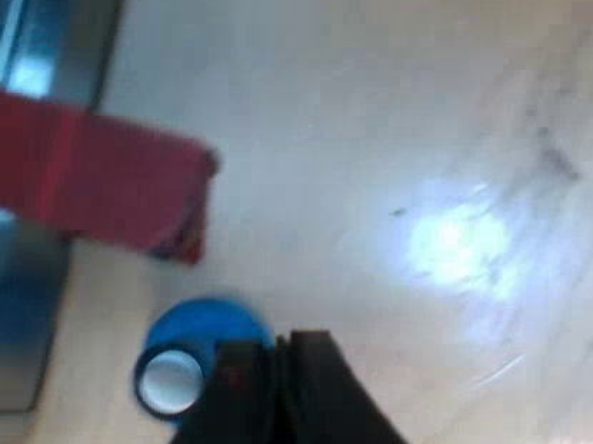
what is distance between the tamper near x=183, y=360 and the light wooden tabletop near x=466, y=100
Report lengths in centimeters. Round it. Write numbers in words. fifteen centimetres
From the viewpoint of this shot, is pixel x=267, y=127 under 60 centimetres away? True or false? true
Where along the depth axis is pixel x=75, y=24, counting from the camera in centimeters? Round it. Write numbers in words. twenty-nine centimetres
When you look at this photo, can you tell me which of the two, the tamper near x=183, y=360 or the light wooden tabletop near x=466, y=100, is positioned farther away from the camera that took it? the light wooden tabletop
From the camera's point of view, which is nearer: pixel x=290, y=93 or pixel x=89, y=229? pixel x=89, y=229
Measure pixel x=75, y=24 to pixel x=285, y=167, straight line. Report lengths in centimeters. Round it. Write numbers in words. nine centimetres
